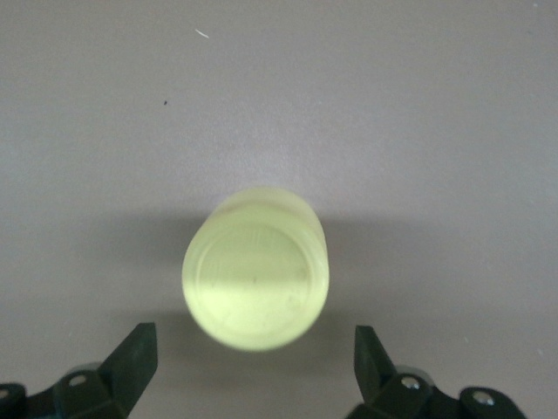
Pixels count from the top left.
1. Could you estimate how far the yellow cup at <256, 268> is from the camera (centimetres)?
12.4 cm
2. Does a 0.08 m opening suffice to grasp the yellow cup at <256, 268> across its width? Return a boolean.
true
